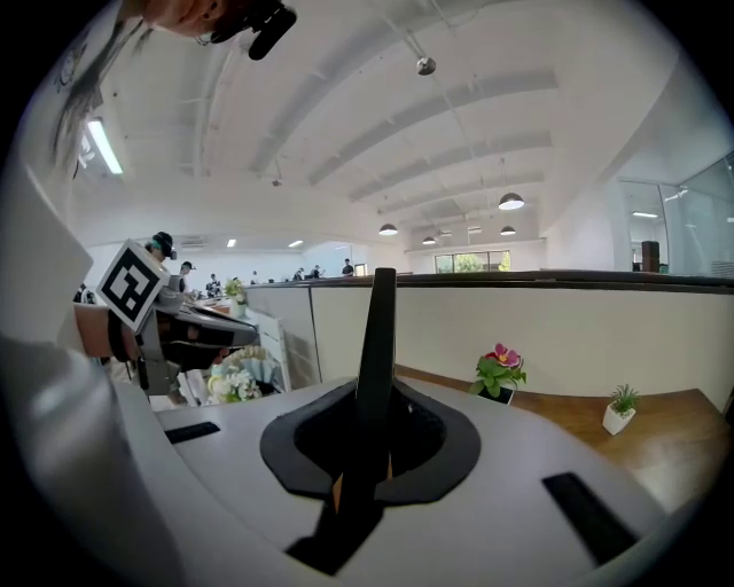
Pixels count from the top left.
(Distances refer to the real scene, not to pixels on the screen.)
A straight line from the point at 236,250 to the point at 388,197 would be 4.46 m long.
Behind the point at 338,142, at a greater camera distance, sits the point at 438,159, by 0.50 m.
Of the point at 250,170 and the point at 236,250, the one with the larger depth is the point at 236,250.
